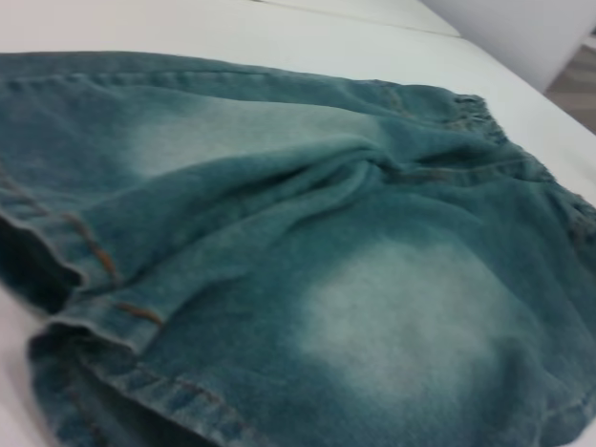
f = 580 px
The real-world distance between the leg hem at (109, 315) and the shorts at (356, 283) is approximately 142mm.
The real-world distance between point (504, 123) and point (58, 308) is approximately 585mm.
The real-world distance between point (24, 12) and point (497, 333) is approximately 354mm.
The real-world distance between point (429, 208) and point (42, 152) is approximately 248mm.
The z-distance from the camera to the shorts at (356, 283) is 313mm.
